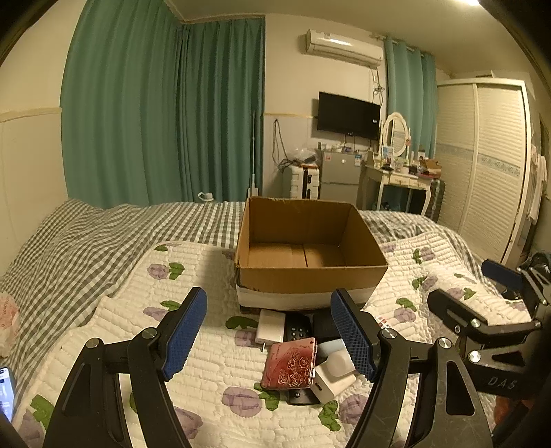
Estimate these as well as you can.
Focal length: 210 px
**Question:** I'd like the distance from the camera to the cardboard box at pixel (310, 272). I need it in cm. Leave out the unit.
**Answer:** 26

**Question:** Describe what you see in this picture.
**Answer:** A bedroom seen from a bed with a floral cover, where an open box and a few small items lie in front of black gripper parts, with green curtains, a TV and a white wardrobe behind.

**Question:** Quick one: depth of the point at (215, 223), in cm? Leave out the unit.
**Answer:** 53

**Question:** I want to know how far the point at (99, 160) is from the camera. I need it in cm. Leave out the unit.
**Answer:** 86

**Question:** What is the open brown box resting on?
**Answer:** The open brown box is on the bed.

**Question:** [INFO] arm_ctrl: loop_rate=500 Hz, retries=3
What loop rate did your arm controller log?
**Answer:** 500 Hz

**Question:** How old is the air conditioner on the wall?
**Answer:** The photo can't show its age.

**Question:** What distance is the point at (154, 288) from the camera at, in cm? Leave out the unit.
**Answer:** 32

